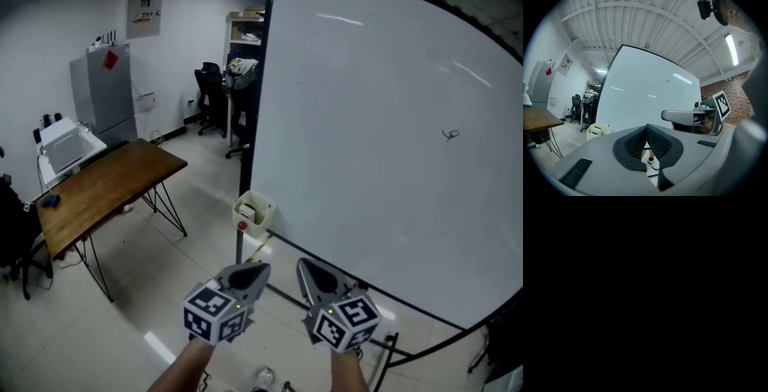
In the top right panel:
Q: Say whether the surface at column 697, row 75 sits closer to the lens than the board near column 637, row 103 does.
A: nope
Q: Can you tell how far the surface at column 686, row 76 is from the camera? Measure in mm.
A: Around 600mm.
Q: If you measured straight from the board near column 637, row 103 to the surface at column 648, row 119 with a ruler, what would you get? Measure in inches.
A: Approximately 5.4in.
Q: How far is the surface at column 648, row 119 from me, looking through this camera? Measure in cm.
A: The depth is 38.6cm.
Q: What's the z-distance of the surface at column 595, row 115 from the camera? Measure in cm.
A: 28.8cm, roughly.
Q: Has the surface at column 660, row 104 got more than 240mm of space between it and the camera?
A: yep
